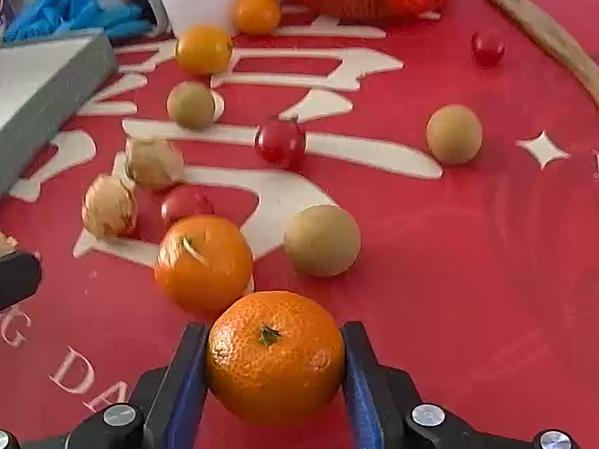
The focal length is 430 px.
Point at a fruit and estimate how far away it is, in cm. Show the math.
Location: (276, 349)
Edge pixels: (206, 357), (344, 357)
Size in the image = 344 − 206 = 138 px
True size ≈ 3.4 cm
Depth = focal length × true size ÷ size in the image = 430 × 3.4 ÷ 138 = 10.6 cm
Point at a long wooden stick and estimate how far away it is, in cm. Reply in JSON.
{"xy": [574, 56], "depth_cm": 20.5}
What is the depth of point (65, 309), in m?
0.17
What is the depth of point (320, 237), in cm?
14.3
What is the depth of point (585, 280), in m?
0.13
